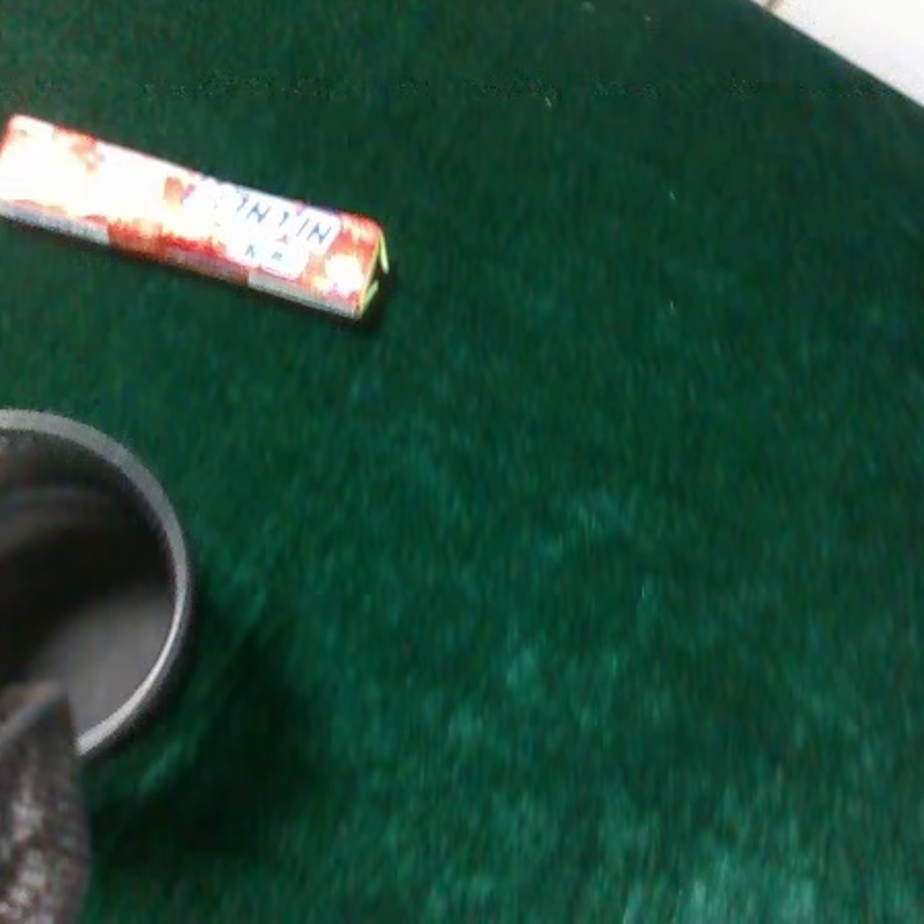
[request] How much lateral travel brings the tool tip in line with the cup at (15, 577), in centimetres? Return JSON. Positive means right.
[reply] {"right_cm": -15.6}
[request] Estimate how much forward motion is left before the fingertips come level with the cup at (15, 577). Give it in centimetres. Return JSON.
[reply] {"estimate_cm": 25.1}
